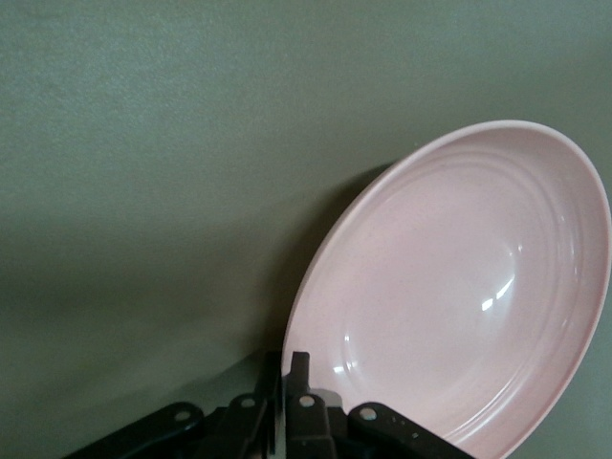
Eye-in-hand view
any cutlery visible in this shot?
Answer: No, none visible
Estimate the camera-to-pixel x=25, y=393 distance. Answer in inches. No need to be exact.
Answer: about 5 in
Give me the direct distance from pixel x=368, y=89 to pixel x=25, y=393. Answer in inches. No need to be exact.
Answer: about 7 in
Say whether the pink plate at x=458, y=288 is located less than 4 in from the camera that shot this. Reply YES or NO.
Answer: NO
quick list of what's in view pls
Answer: pink plate, black gripper, grey-green surface
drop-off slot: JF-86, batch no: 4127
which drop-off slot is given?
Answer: JF-86
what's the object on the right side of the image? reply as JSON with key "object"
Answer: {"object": "pink plate"}
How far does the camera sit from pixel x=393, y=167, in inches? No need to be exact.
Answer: about 6 in
